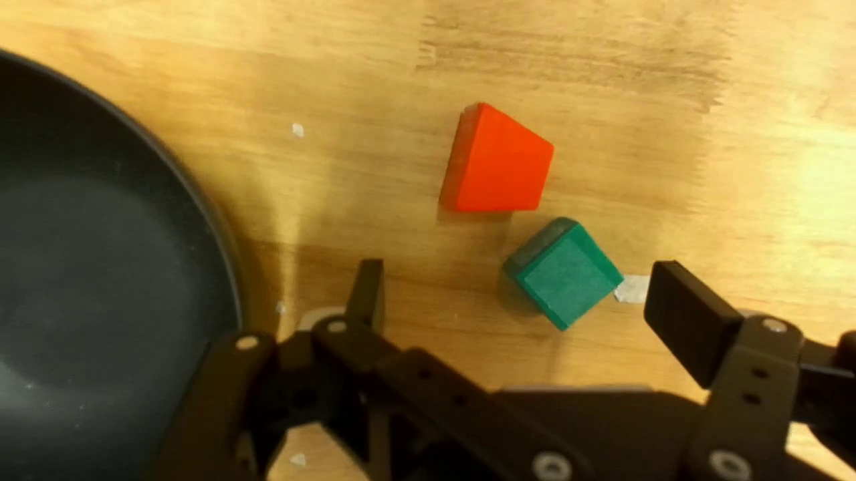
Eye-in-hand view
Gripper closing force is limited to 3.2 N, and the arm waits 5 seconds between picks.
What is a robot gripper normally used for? It is used to grasp, hold and move objects.
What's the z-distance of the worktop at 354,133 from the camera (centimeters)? Depth: 20.8 cm.
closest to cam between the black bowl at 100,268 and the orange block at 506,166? The closer one is the orange block.
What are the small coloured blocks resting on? They are resting on a wooden surface.
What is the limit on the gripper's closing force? The closing force is limited to 3.2 N.
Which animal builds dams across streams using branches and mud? A beaver
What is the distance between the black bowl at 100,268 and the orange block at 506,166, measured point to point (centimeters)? It's about 17.5 cm.
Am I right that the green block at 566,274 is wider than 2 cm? yes
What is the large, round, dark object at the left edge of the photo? It looks like a black bowl or pan, only partly in view.
